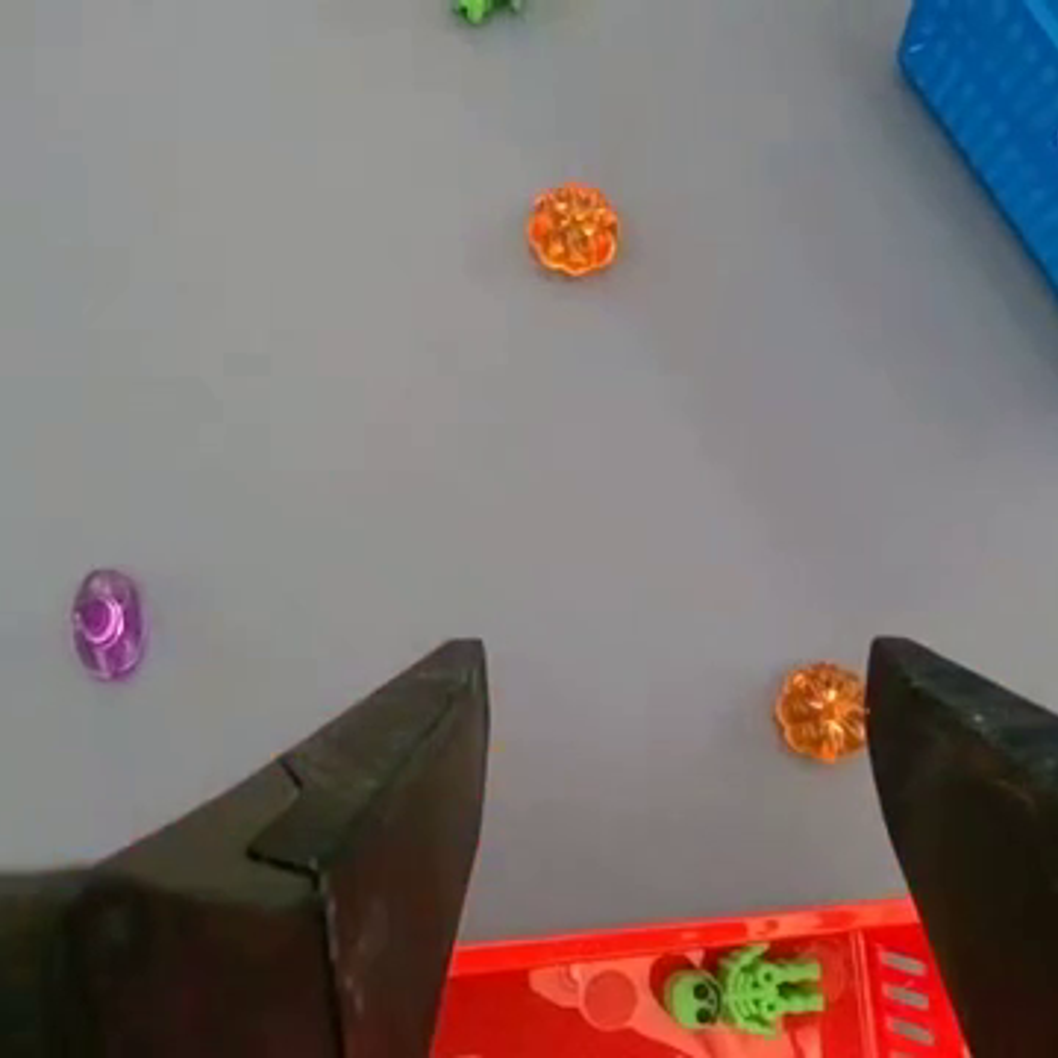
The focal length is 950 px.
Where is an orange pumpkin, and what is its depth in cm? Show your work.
Location: (821, 715)
Edges: (818, 662), (818, 762)
Apparent span = 762 - 662 = 100 px
Real span ≈ 2.4 cm
Distance from the camera = focal length · real span / apparent span = 950 · 2.4 / 100 = 22.8 cm
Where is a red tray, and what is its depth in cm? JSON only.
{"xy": [545, 994], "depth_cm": 20.8}
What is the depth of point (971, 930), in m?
0.084
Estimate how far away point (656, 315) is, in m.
0.258
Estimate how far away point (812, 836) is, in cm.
23.3
